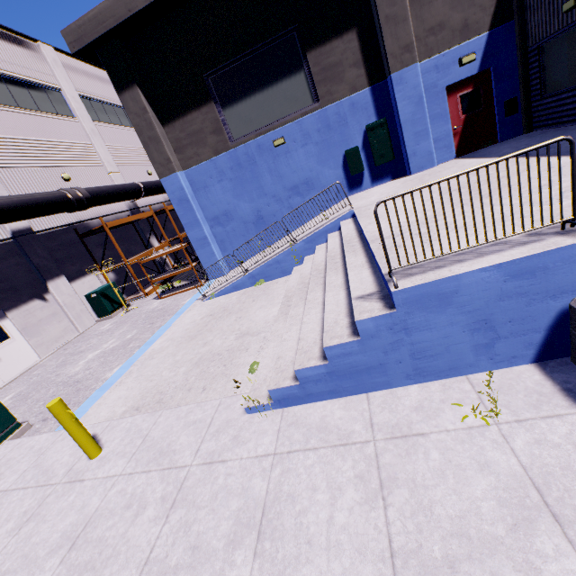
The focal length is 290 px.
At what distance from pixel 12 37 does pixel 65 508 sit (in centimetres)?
2296

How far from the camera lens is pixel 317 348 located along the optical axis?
14.0 ft

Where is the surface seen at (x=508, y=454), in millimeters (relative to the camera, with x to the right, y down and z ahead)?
(2047, 1553, 2680)

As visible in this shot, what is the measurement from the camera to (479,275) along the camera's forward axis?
3135 mm

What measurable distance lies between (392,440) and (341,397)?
0.96 meters

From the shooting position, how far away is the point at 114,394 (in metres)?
6.89

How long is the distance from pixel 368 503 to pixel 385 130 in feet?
39.4

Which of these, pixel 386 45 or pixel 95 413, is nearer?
pixel 95 413

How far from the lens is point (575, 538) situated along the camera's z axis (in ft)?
6.74

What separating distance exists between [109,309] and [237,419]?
44.1 feet

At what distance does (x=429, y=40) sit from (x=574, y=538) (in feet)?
43.0

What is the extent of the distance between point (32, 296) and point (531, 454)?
16944mm

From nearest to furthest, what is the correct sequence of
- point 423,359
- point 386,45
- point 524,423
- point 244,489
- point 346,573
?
1. point 346,573
2. point 524,423
3. point 244,489
4. point 423,359
5. point 386,45

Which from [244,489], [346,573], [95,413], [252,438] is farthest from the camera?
[95,413]

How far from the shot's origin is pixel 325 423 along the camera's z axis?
376 centimetres

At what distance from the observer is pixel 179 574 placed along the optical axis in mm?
2768

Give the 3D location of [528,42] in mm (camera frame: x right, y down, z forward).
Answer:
(7765, -7910, 9289)

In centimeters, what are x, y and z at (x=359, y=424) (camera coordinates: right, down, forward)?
(88, 169, 356)

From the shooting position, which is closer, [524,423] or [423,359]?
[524,423]

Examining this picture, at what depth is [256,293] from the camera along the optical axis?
9.90m

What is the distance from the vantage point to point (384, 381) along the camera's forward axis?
385 cm

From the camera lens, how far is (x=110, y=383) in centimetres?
754

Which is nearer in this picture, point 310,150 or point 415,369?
point 415,369
